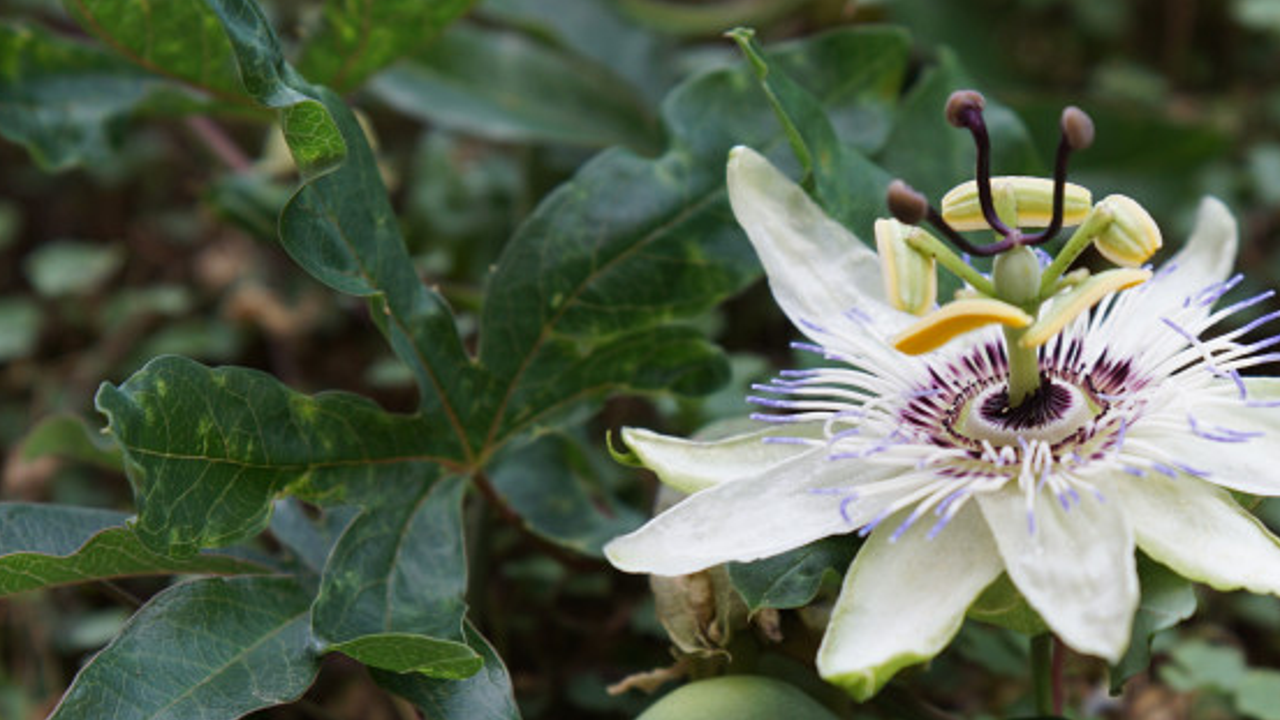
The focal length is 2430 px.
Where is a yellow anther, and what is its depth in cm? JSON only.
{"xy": [1014, 202], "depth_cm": 26.5}
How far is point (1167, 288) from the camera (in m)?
0.274
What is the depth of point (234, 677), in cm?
26.0
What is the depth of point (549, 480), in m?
0.301
